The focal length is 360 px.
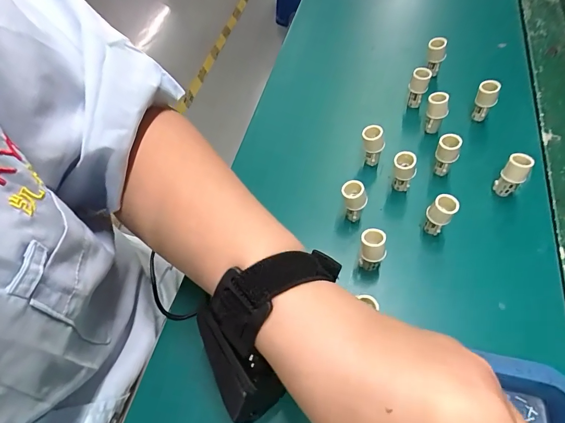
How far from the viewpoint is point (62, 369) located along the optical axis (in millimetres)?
188

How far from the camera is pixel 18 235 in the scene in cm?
16.3

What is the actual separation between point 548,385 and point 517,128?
243 mm

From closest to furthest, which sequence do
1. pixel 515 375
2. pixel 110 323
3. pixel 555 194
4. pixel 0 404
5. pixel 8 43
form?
pixel 0 404 → pixel 8 43 → pixel 515 375 → pixel 110 323 → pixel 555 194

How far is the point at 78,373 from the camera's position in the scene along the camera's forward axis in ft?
0.681

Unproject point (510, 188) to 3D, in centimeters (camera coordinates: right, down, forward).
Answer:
(20.6, -2.1, 32.3)

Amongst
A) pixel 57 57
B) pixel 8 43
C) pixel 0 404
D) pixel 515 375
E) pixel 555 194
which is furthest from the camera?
pixel 555 194

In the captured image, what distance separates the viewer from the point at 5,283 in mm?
156

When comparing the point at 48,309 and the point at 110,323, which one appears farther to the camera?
the point at 110,323

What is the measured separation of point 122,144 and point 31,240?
0.082 metres

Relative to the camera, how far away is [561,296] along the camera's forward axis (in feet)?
0.889

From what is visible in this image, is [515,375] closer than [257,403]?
No

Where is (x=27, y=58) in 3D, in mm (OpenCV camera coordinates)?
(-131, -79, 184)

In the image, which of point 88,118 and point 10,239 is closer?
point 10,239

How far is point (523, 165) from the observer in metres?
0.303

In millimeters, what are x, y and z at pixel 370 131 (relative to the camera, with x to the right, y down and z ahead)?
(83, -76, 338)

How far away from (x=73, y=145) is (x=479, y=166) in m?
0.347

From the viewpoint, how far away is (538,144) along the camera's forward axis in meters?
0.355

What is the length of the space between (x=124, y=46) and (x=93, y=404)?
0.778 feet

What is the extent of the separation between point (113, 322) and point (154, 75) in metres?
0.184

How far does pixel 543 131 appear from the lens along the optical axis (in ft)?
1.195

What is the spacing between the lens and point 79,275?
197mm
